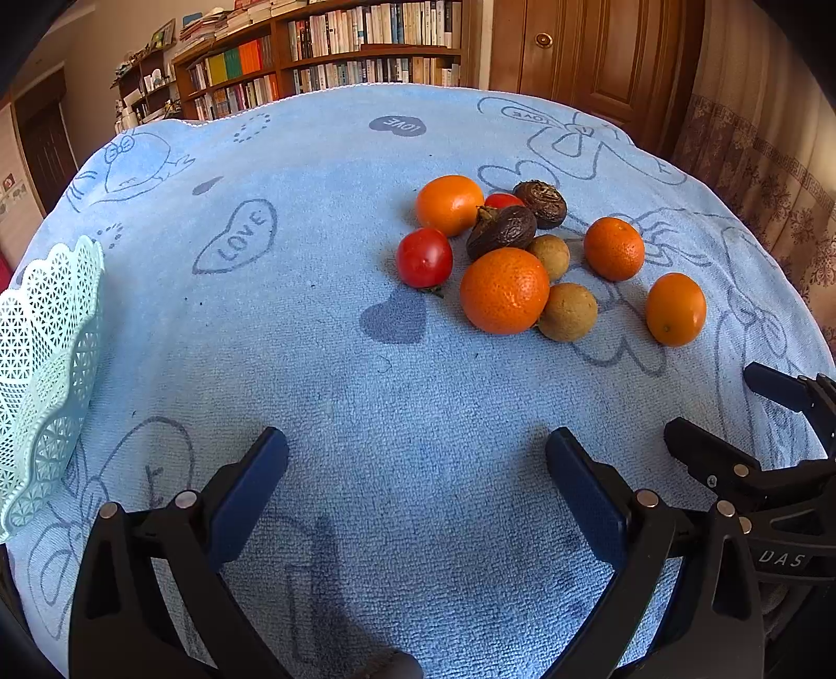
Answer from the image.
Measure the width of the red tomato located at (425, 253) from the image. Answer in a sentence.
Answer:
The true width of the red tomato located at (425, 253) is 1.0 in.
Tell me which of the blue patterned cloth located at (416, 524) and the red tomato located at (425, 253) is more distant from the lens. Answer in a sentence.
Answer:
In terms of distance to the camera, between the blue patterned cloth located at (416, 524) and the red tomato located at (425, 253) the larger belongs to the red tomato.
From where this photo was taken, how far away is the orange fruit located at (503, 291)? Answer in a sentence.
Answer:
The z-distance from the camera to the orange fruit located at (503, 291) is 4.6 in.
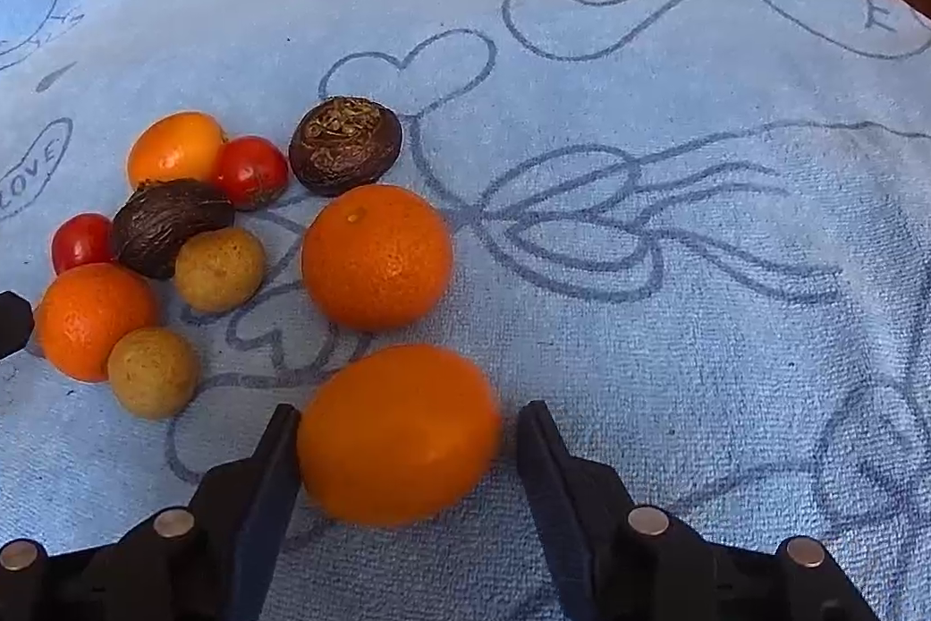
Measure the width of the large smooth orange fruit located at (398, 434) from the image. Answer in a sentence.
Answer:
The true width of the large smooth orange fruit located at (398, 434) is 1.7 in.
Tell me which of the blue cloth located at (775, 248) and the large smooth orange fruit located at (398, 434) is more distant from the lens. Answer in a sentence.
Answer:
In terms of distance to the camera, between the blue cloth located at (775, 248) and the large smooth orange fruit located at (398, 434) the larger belongs to the blue cloth.
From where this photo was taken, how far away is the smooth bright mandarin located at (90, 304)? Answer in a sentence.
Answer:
The z-distance from the camera to the smooth bright mandarin located at (90, 304) is 5.4 in.
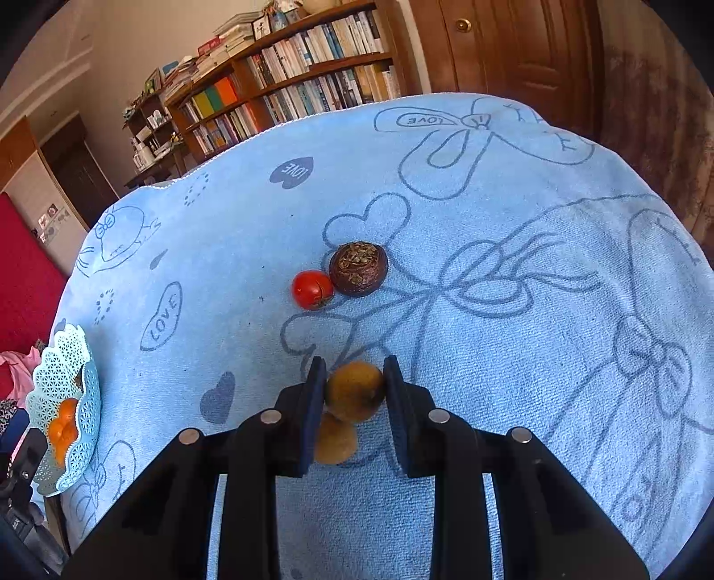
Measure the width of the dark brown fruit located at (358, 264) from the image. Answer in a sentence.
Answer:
The true width of the dark brown fruit located at (358, 264) is 1.5 in.
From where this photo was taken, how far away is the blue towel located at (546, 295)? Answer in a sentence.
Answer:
The z-distance from the camera to the blue towel located at (546, 295) is 5.5 in.
